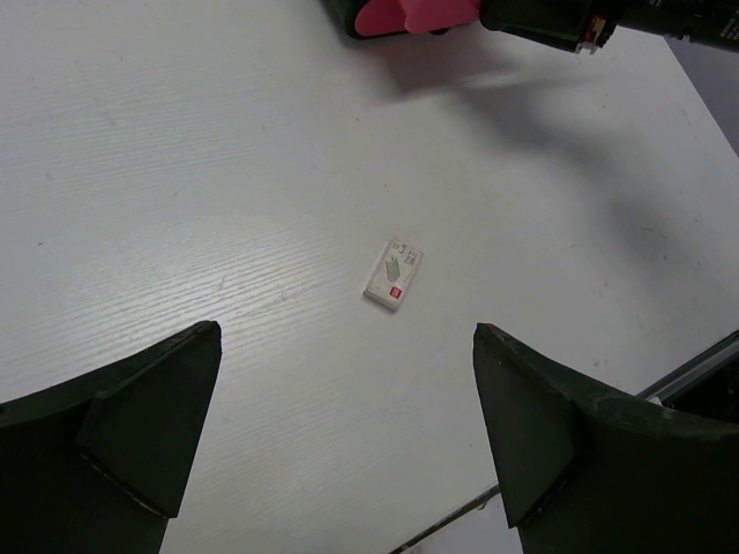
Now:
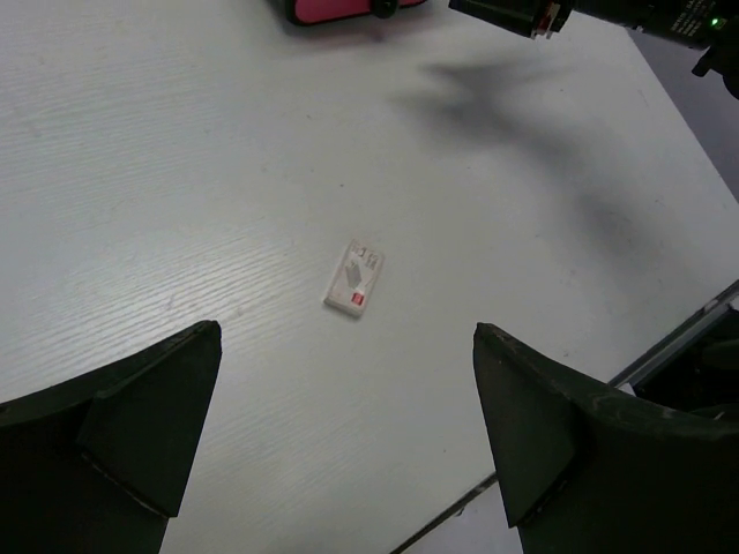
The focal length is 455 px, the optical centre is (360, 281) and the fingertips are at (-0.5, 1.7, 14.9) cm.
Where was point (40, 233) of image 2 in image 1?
[110, 212]
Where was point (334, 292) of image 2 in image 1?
[373, 285]
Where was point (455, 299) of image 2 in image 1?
[488, 301]
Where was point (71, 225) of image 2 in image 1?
[136, 206]
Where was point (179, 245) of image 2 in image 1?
[232, 231]
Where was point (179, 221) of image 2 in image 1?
[234, 209]
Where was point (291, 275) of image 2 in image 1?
[333, 266]
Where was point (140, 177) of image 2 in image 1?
[201, 166]
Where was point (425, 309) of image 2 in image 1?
[459, 308]
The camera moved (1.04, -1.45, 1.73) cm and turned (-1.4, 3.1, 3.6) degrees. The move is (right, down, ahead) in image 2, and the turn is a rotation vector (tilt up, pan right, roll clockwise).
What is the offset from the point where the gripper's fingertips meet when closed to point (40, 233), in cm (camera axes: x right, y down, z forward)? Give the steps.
Match in image 1: (110, 212)
Lens distortion: small
Corrected for the turn = (110, 212) rotated by (1.4, -3.1, -3.6) degrees = (72, 215)
Disparity in x = 72 - 40 = 32 px
Pixels from centre = 72 - 360 = -288 px
Depth = (focal length * move right - pixels from centre * move ahead) / disparity = (455 * 1.04 - (-288) * 1.73) / 32 = (473.2 - (-498.24)) / 32 = 971.44 / 32 = 30.4 cm
Right of the camera: about -21.7 cm
Down from the camera: about -3.2 cm
Offset = (right, down, depth) - fingertips = (-21.7, -3.2, 30.4) - (-0.5, 1.7, 14.9) = (-21.2, -4.9, 15.5) cm
If I closed now, would that point be between the fingertips? no
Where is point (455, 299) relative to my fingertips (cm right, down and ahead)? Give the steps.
Match in image 1: (488, 301)
Lens distortion: small
Corrected for the turn = (488, 301) rotated by (1.4, -3.1, -3.6) degrees = (462, 282)
Disparity in y = 282 - 299 = -17 px
Pixels from centre = 282 - 281 = 1 px
Depth = (focal length * move down - pixels from centre * move ahead) / disparity = (455 * (-1.45) - 1 * 1.73) / (-17) = (-659.75 - 1.73) / (-17) = -661.48 / (-17) = 38.9 cm
Right of the camera = (x - centre x) * depth / focal length = (455 - 360) * 38.9 / 455 = 8.1 cm
Down from the camera = (y - centre y) * depth / focal length = (299 - 281) * 38.9 / 455 = 1.5 cm
Offset = (right, down, depth) - fingertips = (8.1, 1.5, 38.9) - (-0.5, 1.7, 14.9) = (8.6, -0.2, 24.0) cm
If I closed now, would that point be between the fingertips? no
